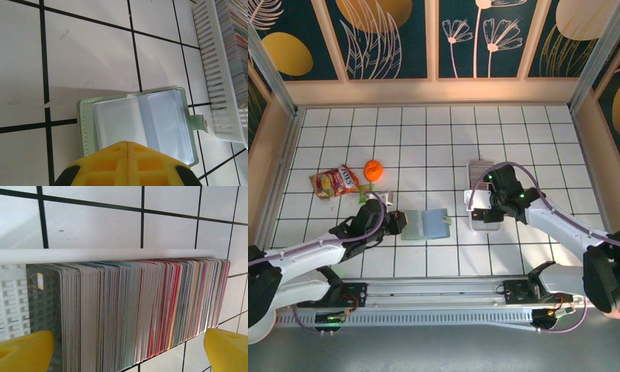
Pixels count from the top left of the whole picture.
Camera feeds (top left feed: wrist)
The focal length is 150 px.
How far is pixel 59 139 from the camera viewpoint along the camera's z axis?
0.120 metres

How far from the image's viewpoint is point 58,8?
5.47 inches

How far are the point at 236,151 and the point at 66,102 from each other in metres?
0.321

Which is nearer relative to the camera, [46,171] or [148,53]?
[46,171]

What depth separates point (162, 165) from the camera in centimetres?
6.6

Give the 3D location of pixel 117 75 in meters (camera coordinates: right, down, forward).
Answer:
(-0.006, -0.019, 0.163)

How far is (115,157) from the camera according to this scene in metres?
0.072

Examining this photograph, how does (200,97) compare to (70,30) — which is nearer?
(70,30)

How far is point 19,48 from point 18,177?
0.092 m

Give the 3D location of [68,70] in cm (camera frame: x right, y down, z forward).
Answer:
(-4.8, -2.0, 13.4)

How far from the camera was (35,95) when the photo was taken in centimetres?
11.6

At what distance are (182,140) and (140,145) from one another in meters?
0.127

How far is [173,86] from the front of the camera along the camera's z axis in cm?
21.3

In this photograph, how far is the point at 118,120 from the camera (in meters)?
0.142

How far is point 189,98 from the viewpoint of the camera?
23.0cm

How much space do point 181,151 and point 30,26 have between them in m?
0.201

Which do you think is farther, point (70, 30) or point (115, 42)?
point (115, 42)

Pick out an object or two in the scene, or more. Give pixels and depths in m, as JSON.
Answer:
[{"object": "desk", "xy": [89, 50], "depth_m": 0.149}, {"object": "open sage-green folding card holder", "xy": [155, 120], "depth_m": 0.169}]
